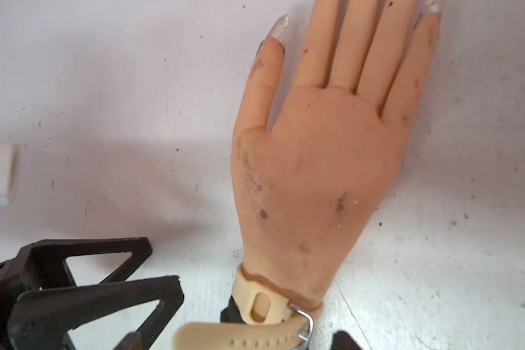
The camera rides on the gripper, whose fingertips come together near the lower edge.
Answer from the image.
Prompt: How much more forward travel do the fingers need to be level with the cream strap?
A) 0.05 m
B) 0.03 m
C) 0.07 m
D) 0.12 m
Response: B

